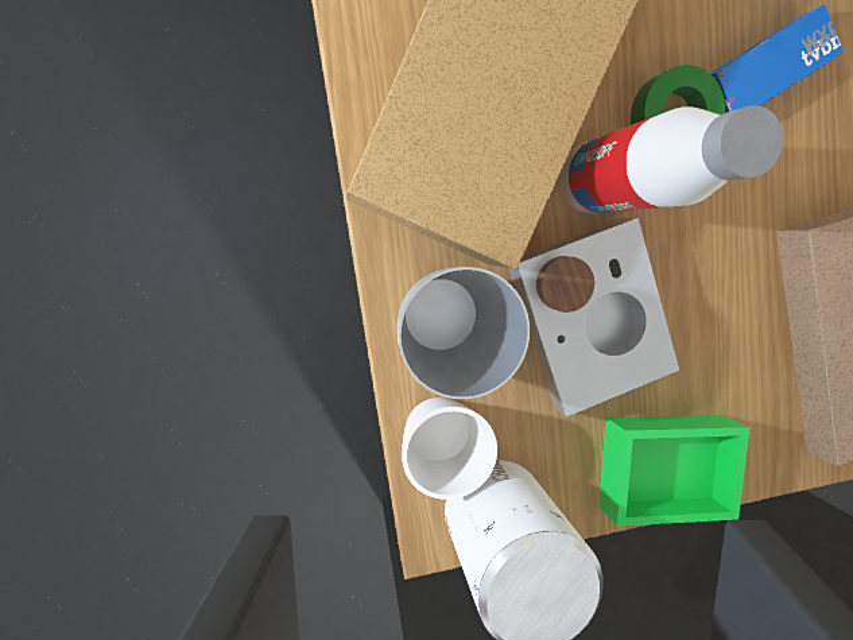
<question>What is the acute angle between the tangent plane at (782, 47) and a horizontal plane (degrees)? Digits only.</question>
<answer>0</answer>
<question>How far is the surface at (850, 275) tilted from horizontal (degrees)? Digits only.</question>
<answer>0</answer>
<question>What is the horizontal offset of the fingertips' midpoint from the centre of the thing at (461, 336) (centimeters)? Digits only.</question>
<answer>4.5</answer>
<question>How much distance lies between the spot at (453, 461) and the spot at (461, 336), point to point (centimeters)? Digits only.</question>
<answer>9.0</answer>
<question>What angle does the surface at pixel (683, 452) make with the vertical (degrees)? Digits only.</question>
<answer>90</answer>
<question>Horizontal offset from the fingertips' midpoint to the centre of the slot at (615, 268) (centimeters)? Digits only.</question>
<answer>16.5</answer>
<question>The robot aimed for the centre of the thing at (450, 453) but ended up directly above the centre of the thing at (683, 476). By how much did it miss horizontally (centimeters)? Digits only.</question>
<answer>18.0</answer>
